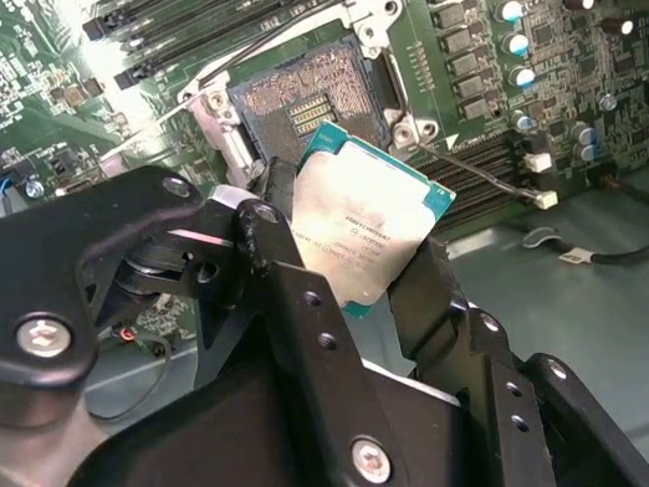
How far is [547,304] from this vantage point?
0.687 feet

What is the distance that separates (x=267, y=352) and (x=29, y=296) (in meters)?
0.036

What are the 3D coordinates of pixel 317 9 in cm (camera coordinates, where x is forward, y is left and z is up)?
(20.4, 0.3, 9.7)

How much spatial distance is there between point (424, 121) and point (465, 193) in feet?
0.146

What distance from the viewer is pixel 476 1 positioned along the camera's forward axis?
206mm

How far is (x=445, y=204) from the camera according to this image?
0.469 feet

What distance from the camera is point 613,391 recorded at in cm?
16.5

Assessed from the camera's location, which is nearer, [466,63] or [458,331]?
[458,331]

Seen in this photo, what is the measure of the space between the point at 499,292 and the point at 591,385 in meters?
0.064

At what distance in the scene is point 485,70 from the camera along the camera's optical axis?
8.64 inches

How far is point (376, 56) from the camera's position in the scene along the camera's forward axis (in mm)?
213

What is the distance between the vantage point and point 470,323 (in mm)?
117

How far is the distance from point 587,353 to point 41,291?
7.19 inches

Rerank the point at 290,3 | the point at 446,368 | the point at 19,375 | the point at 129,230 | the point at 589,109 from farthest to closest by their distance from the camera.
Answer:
the point at 589,109 → the point at 290,3 → the point at 446,368 → the point at 129,230 → the point at 19,375

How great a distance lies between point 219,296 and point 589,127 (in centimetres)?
20.2

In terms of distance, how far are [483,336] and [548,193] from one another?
0.146 m

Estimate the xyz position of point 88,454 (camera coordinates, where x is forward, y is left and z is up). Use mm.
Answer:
(60, 29, -26)

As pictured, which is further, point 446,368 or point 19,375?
point 446,368

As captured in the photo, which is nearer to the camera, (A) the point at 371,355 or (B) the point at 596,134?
(A) the point at 371,355

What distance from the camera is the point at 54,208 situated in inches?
3.21

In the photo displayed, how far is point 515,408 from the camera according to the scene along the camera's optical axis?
0.089 m

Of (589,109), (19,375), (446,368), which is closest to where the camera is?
(19,375)

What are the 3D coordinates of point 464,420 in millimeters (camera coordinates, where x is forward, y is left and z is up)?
(89, -25, -32)
